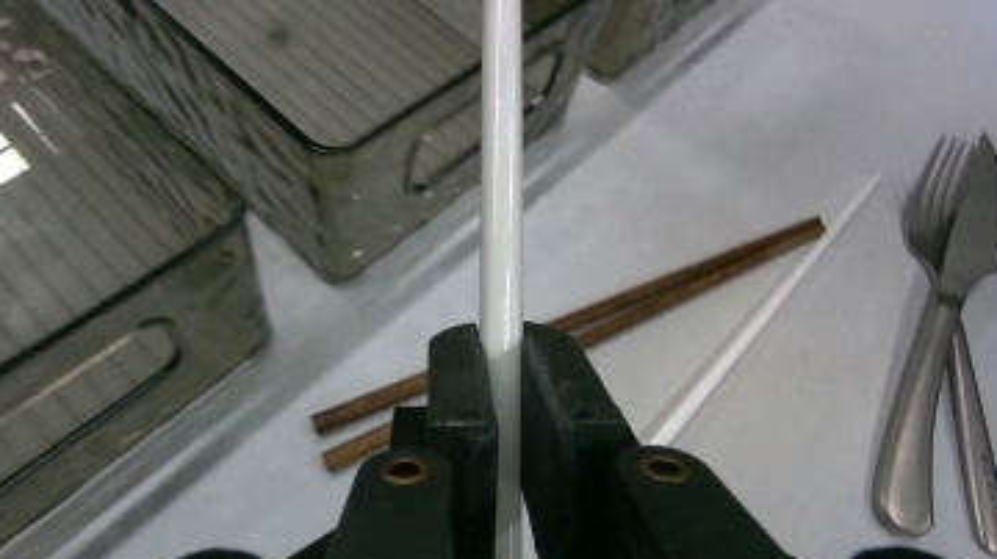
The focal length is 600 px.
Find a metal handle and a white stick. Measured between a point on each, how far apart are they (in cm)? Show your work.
Metal handle: pixel (981, 477), depth ≈ 23.3 cm
White stick: pixel (682, 408), depth ≈ 23.4 cm
Offset across the image ≈ 12.0 cm
Depth offset = 23.4 - 23.3 = 0.1 cm
Total distance = sqrt(offset across the image^2 + depth offset^2) = sqrt(12.0^2 + 0.1^2) = 12.0 cm
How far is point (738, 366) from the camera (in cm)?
24.6
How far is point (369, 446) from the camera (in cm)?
20.7
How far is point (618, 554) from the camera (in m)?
0.071
